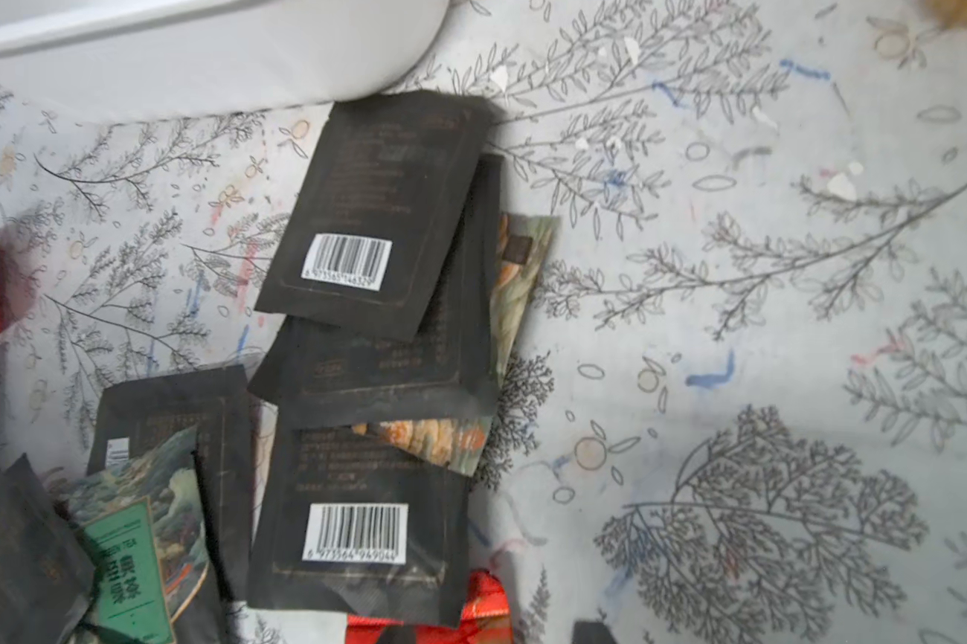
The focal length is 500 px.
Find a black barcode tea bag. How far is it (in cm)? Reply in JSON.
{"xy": [362, 248], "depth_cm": 16.8}
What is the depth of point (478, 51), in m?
0.187
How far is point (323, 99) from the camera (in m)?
0.196
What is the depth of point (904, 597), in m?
0.117
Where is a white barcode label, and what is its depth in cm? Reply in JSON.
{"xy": [352, 534], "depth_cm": 15.6}
